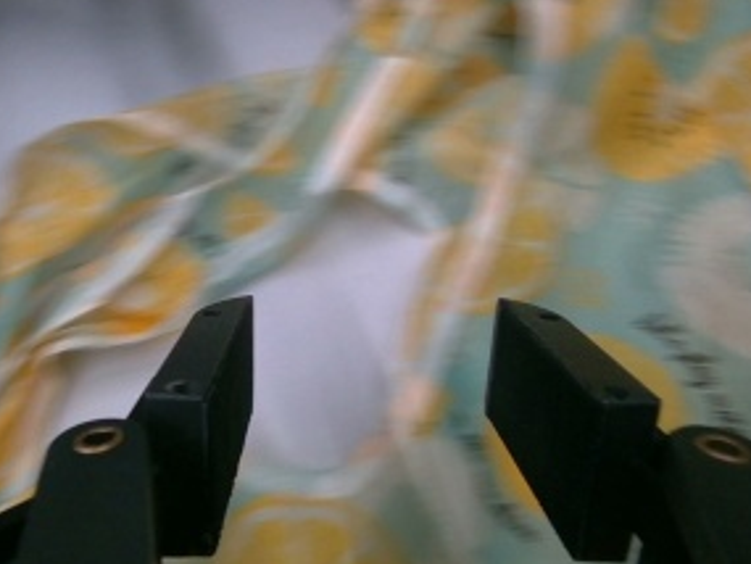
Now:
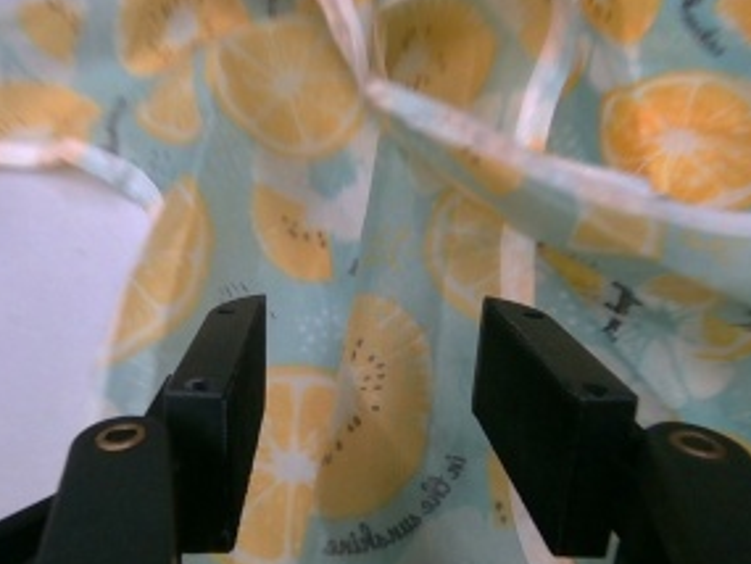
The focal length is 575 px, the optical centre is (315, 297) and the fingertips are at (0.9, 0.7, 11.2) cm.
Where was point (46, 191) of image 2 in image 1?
[336, 218]
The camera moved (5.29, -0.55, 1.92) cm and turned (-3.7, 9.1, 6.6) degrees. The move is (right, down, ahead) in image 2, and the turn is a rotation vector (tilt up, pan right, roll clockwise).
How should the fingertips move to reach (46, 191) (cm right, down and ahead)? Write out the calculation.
Same point in image 1: (336, 218)
Lens distortion: small
Corrected for the turn = (336, 218) rotated by (3.7, -9.1, -6.6) degrees = (233, 182)
Parallax in x = 233 − 46 = 187 px
Pixels from centre = 233 − 315 = -82 px
Depth = (focal length × move right − pixels from centre × move ahead) ÷ parallax = (575 × 5.29 − (-82) × 1.92) ÷ 187 = (3041.75 − (-157.44)) ÷ 187 = 3199.19 ÷ 187 = 17.1 cm
Right of the camera = (x − centre x) × depth ÷ focal length = (46 − 315) × 17.1 ÷ 575 = -8.0 cm
Down from the camera = (y − centre y) × depth ÷ focal length = (191 − 297) × 17.1 ÷ 575 = -3.2 cm
Offset = (right, down, depth) − fingertips = (-8.0, -3.2, 17.1) − (0.9, 0.7, 11.2) = (-8.9, -3.9, 5.9) cm
Between the fingers? no
